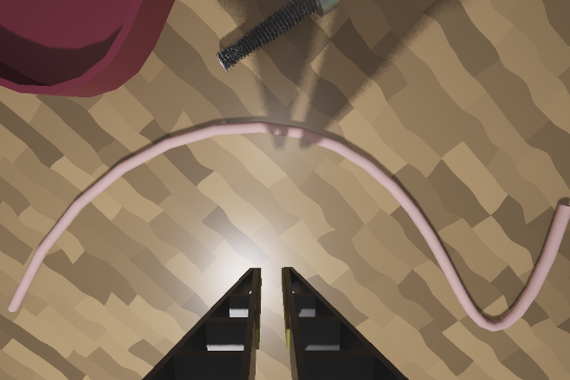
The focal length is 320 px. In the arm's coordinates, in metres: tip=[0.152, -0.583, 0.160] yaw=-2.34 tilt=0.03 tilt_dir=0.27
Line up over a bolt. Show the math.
Bolt: at (286, 17)
Going straight down, the gripper lands at: (272, 219)
Error right in the picture ≈ 0.008 m
Error up in the picture ≈ 0.111 m
Picture right, in the arm's axes = (cos(yaw), sin(yaw)) = (cos(-2.34), sin(-2.34)) = (-0.696, -0.718)
Picture up, in the arm's axes = (-sin(yaw), cos(yaw)) = (0.718, -0.696)
Move = error right × picture right + error up × picture up = 0.008 × (-0.696, -0.718) + 0.111 × (0.718, -0.696) = (0.074, -0.083) m
Target = tip + move = (0.152, -0.583) + (0.074, -0.083) = (0.226, -0.666) m
Distance to move = √(0.074² + (-0.083)²) = 0.111 m
Lined up to begin with (within 0.02 m)? 0.111 ≥ 0.02, so no
